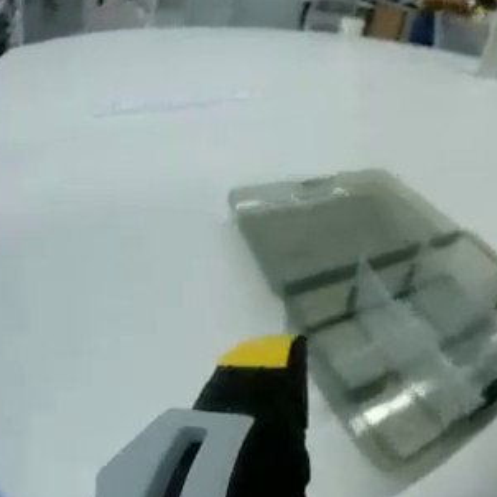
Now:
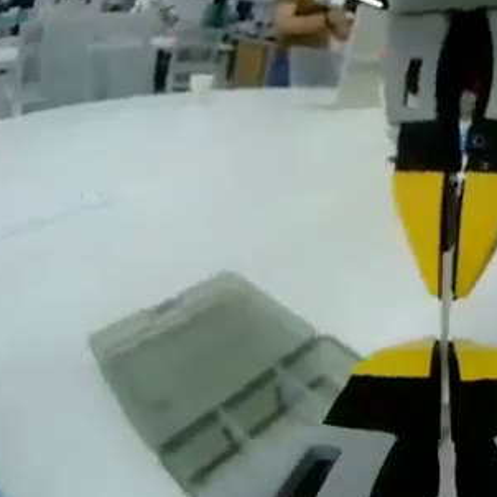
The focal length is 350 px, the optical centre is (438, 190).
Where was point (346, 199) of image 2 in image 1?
[487, 146]
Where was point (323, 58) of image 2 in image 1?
[466, 27]
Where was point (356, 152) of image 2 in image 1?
[496, 112]
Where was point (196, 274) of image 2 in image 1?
[344, 169]
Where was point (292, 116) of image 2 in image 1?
[436, 71]
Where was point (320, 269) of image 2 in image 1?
[460, 191]
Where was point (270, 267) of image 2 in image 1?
[415, 179]
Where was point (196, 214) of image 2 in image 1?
[347, 126]
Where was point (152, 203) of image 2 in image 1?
[303, 109]
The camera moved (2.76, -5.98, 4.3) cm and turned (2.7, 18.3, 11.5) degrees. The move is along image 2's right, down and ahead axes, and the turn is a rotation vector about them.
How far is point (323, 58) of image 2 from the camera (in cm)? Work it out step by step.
Match in image 1: (466, 27)
Lens distortion: too large to triangulate
Depth by eye ≈ 140.9 cm
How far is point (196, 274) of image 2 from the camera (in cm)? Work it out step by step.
Match in image 1: (344, 169)
Lens distortion: too large to triangulate
Depth by eye ≈ 29.0 cm
